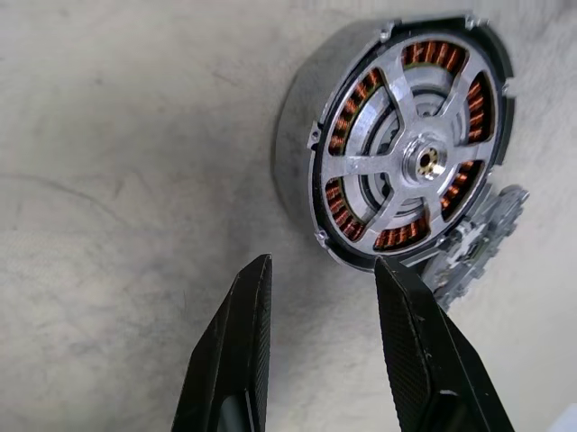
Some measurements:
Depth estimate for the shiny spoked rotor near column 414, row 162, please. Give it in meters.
about 0.109 m
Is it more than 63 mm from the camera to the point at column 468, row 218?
yes
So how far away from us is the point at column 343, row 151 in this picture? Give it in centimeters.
about 10.5 cm
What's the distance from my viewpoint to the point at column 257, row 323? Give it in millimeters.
about 72 mm
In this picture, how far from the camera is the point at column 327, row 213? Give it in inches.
about 4.6 in
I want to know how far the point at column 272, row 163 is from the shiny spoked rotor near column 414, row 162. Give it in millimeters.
about 44 mm
